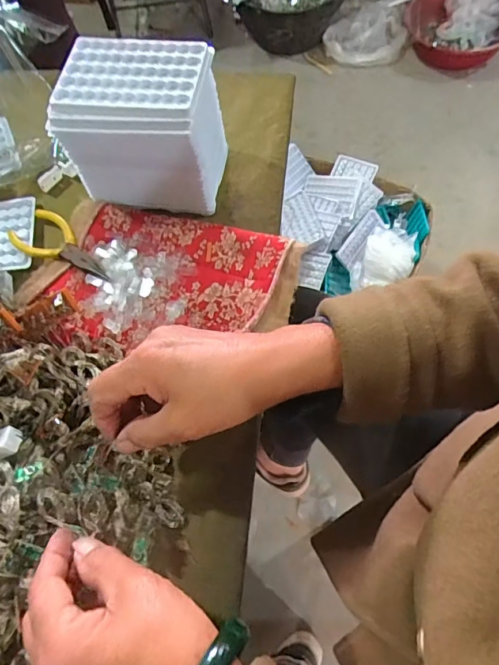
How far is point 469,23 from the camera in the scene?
4.810ft

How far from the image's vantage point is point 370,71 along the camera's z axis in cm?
152.9

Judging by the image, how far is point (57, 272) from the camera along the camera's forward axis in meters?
0.43

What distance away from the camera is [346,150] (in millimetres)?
1413

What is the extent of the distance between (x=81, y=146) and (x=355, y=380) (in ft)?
1.03

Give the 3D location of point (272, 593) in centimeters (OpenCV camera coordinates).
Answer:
(4.5, 52.2, 91.8)

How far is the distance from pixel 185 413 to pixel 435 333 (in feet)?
0.53

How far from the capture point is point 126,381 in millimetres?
279

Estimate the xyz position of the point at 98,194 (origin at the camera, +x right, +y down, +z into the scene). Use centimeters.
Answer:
(-15.1, -13.8, 46.0)

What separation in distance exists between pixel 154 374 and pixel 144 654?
0.451 feet

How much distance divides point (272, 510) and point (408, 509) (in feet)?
2.11

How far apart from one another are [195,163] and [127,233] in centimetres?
9.6

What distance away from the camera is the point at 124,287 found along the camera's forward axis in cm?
41.8

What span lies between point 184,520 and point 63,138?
1.090ft

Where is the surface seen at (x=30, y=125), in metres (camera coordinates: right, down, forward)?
(-0.260, -0.247, 0.547)

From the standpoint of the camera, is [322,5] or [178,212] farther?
[322,5]

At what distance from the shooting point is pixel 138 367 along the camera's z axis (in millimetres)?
274

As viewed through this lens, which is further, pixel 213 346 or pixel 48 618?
pixel 213 346

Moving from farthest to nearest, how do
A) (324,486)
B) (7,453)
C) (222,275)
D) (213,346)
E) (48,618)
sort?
1. (324,486)
2. (222,275)
3. (7,453)
4. (213,346)
5. (48,618)

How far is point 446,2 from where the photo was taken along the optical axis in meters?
1.46

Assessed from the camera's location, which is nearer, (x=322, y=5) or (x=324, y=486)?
(x=324, y=486)

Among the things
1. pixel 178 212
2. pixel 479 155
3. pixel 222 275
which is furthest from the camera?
pixel 479 155

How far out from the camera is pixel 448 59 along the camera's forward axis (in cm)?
141.2
